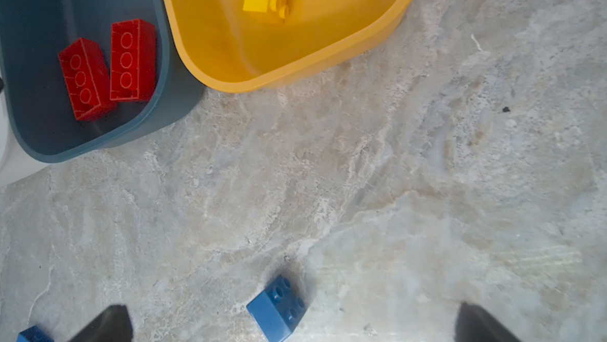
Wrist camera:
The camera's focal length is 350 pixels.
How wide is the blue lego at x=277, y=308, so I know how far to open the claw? Close to 3.5 cm.
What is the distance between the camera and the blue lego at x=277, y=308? Looks like 23.5 cm.
